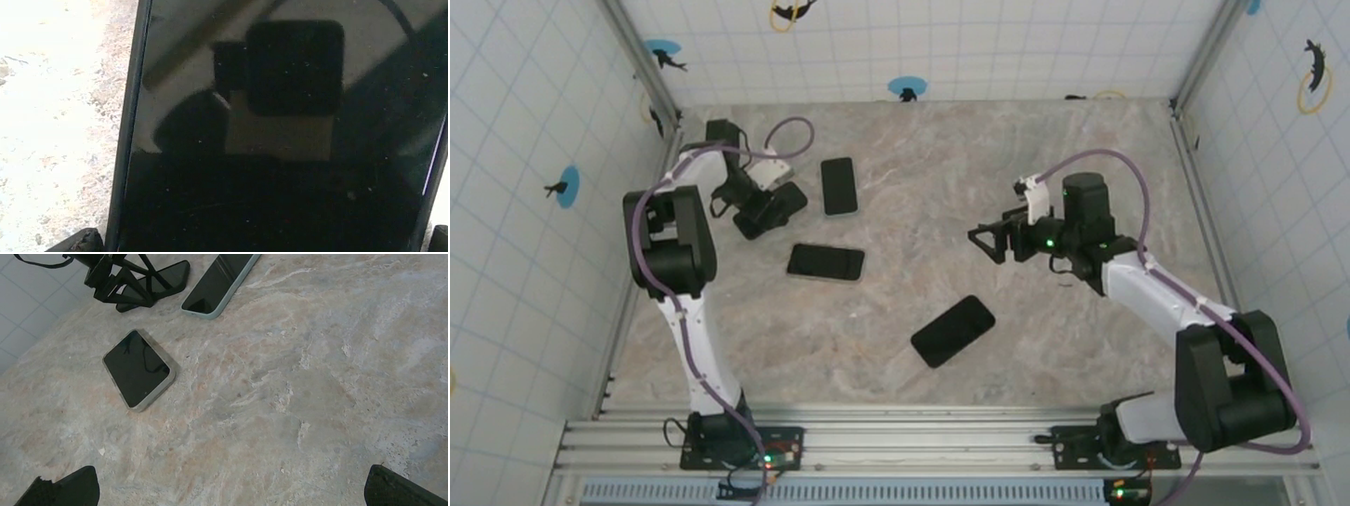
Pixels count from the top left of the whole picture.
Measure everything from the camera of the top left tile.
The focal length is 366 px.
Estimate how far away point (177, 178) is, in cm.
8.8
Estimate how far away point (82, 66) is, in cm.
9.2
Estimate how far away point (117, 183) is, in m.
0.088
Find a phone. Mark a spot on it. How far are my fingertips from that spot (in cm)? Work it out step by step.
Where the fingertips would meet: at (265, 248), depth ≈ 9.6 cm
Phone: at (280, 130), depth ≈ 8.7 cm
Forward = object depth - fingertip depth = 8.7 - 9.6 = -0.9 cm
Right of the fingertips ≈ 0.3 cm
Down from the fingertips ≈ -3.1 cm
Straight-line distance = √(forward² + right² + down²) = √((-0.9)² + 0.3² + (-3.1)²) = 3.2 cm
